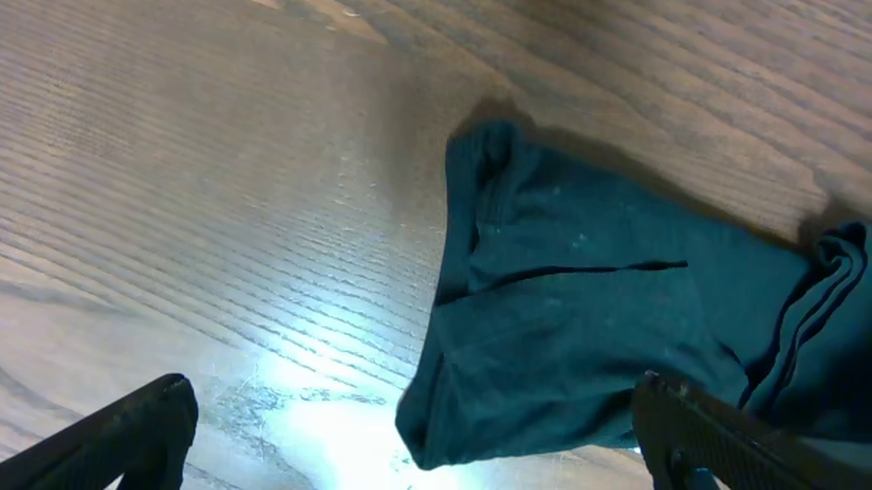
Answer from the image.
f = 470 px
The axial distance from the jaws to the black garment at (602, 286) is 13.9 centimetres.
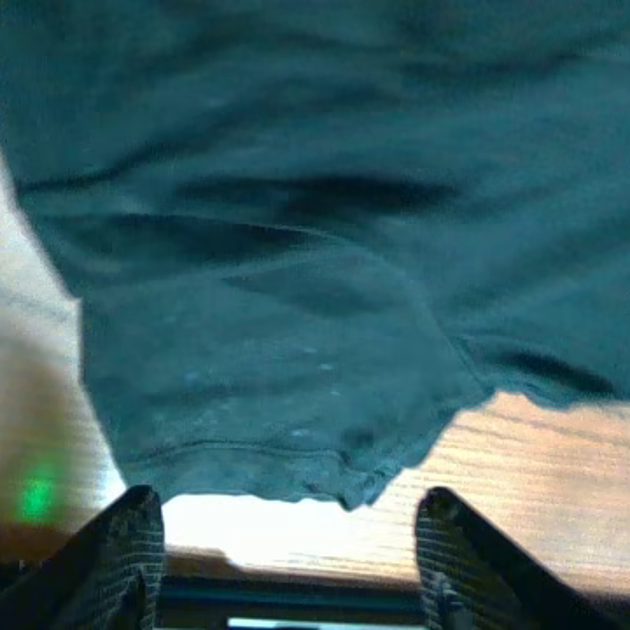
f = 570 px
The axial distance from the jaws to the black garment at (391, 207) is 10.6 centimetres.
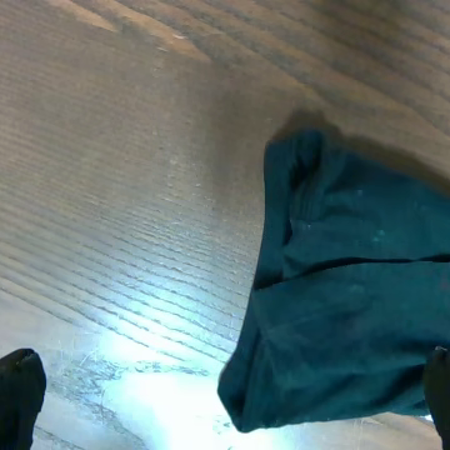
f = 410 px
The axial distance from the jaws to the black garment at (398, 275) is 13.9 centimetres.
